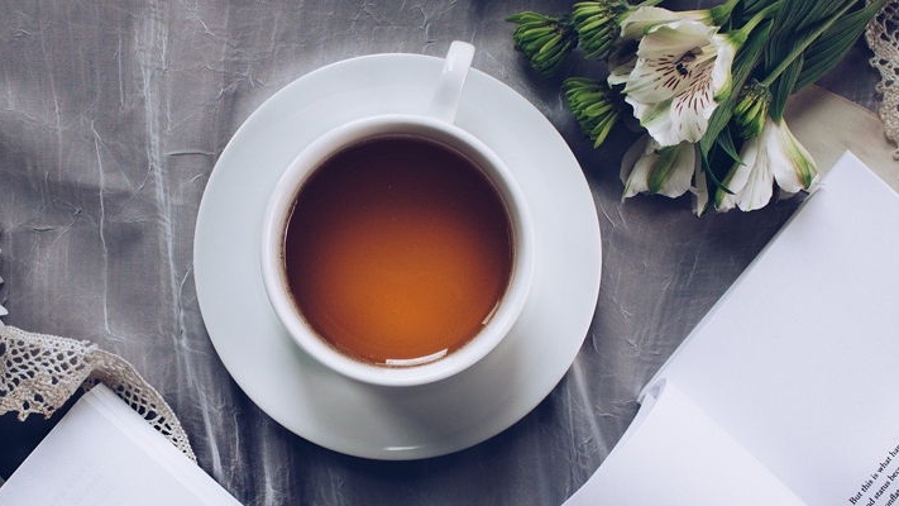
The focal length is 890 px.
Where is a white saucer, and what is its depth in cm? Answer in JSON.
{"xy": [336, 392], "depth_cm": 34.1}
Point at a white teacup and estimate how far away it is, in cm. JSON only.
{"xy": [435, 133], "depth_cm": 30.0}
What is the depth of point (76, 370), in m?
0.351
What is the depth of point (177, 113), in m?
0.370
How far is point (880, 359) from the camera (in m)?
0.358
